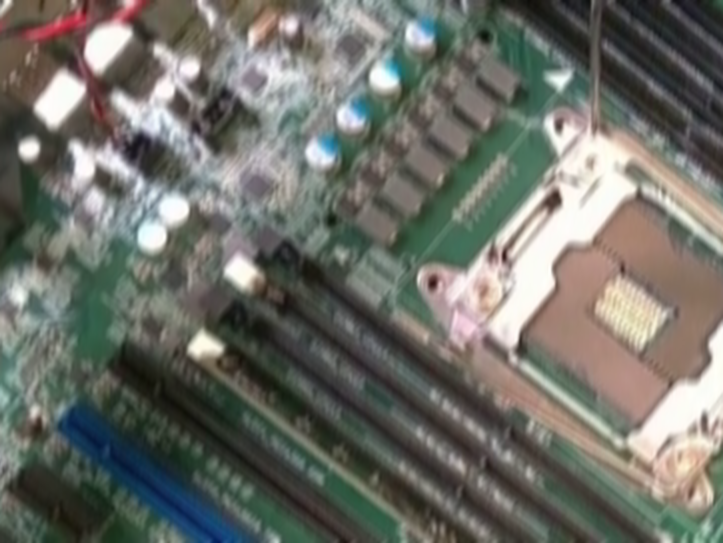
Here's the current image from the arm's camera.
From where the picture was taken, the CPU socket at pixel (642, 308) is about 211 mm away.
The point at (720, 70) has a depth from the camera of 209 mm.
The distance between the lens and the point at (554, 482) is 209 mm.
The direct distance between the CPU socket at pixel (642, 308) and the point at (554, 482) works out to 54 mm.
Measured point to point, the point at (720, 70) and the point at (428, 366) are 114 mm apart.
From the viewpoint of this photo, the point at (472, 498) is 207 mm away.
